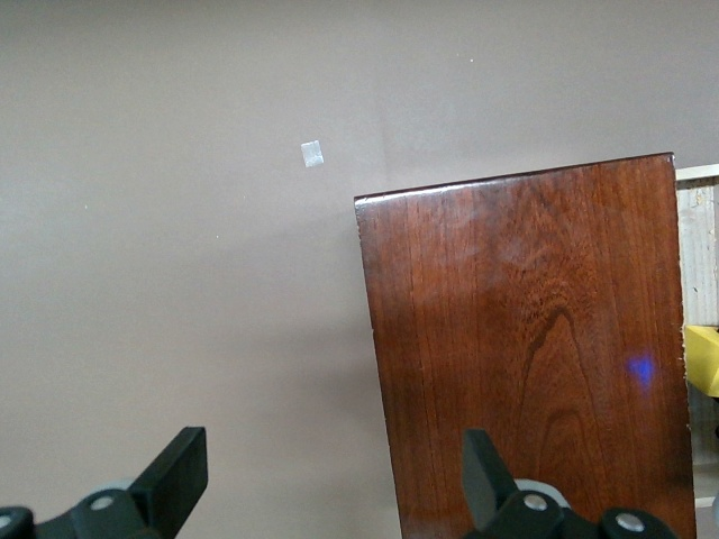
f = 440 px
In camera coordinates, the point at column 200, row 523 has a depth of 62.6 cm.
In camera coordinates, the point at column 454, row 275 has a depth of 35.8 cm.
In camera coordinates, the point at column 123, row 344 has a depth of 60.0 cm.
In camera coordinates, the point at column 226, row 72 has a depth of 54.9 cm.
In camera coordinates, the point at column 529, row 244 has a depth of 35.2 cm.
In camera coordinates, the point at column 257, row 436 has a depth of 60.6 cm.
